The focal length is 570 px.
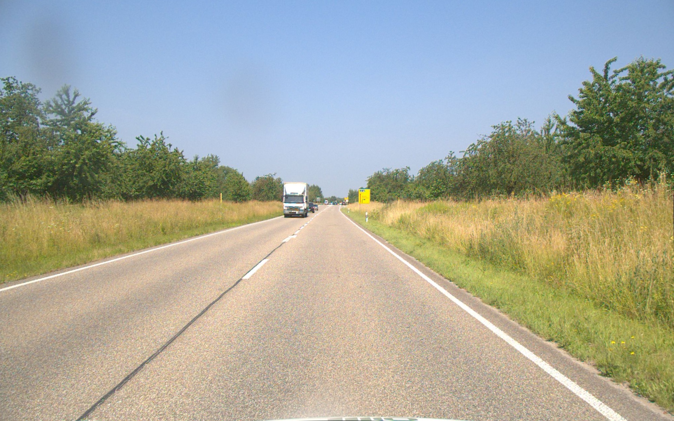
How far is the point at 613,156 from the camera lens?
26488 mm

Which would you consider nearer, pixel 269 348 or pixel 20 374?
pixel 20 374

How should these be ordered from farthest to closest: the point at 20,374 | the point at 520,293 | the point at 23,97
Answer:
the point at 23,97 → the point at 520,293 → the point at 20,374

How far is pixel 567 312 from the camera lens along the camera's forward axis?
7736mm

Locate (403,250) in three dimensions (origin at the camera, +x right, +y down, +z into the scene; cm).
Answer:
(204, 140, 1901)

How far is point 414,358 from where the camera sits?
5.72 meters

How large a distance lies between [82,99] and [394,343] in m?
37.0

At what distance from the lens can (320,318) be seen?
7.88m

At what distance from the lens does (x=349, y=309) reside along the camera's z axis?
333 inches

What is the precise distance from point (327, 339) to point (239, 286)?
4533mm

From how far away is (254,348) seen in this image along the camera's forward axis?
6.11m

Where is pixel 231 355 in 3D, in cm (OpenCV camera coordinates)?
(-113, 145, 577)

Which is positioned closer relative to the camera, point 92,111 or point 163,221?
point 163,221

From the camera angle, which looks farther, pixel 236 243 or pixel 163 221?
pixel 163 221

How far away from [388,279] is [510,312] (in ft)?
12.6

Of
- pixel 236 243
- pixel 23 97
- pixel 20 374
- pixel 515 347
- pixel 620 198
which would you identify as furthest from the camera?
pixel 23 97

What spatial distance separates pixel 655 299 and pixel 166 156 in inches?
2381

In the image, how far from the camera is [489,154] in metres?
38.3

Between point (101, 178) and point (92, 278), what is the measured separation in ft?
112

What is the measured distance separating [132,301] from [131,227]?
16.1 metres

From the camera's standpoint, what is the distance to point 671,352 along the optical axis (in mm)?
6165

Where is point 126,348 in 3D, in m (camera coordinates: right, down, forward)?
(-2.28, 1.42, 5.99)

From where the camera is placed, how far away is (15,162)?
1454 inches
